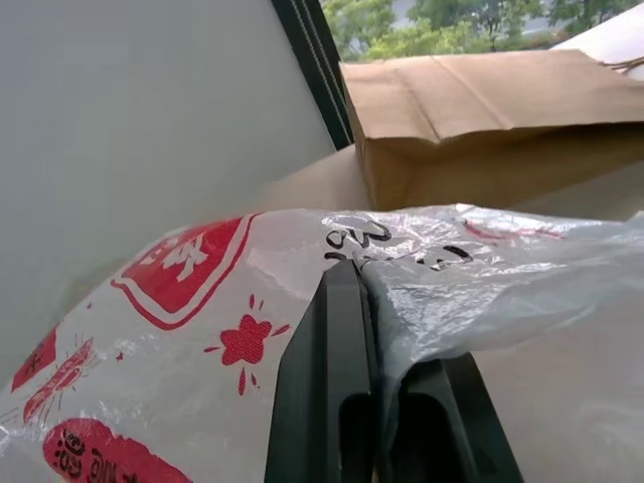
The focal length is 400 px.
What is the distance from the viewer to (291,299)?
0.409ft

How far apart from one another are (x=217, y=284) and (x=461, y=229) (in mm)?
86

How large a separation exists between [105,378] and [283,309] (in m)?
0.076

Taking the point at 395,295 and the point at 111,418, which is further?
the point at 111,418

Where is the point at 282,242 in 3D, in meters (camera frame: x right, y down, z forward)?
(-0.014, -0.001, 0.136)

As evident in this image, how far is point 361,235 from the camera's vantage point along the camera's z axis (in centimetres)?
12.1

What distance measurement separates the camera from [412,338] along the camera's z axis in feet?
0.218

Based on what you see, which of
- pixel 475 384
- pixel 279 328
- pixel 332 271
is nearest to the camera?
pixel 475 384

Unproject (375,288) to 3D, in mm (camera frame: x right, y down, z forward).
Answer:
(11, 9, 80)

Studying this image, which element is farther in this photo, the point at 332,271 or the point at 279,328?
the point at 279,328

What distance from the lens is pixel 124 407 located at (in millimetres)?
134

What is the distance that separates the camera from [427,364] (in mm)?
64

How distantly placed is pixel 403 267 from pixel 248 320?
63mm

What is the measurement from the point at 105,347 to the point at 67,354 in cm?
2.2

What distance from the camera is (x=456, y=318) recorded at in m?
0.070

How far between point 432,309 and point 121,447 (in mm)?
113

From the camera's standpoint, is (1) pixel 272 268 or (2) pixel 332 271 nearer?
(2) pixel 332 271

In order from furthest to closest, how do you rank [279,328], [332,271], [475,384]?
[279,328], [332,271], [475,384]

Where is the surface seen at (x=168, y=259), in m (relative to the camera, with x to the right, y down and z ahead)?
(-0.066, 0.006, 0.170)

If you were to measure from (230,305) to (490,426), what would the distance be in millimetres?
97

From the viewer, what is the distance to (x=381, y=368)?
0.216 ft

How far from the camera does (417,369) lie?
0.064 m

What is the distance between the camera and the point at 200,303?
0.473ft
